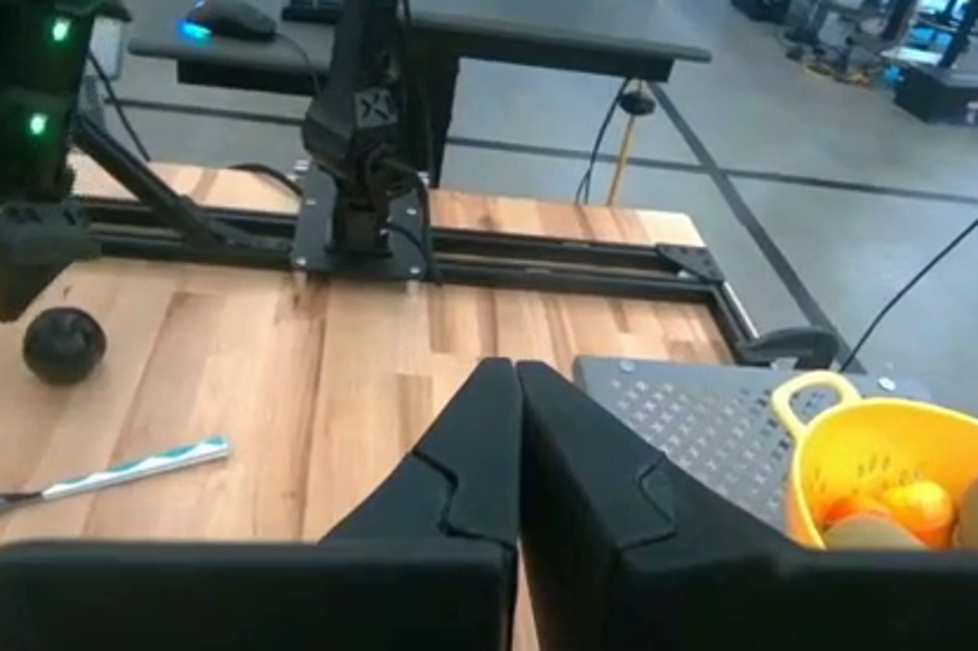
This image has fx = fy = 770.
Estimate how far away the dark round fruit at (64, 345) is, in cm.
57.5
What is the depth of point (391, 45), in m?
0.636
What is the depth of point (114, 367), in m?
0.605
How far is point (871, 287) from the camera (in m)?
2.549
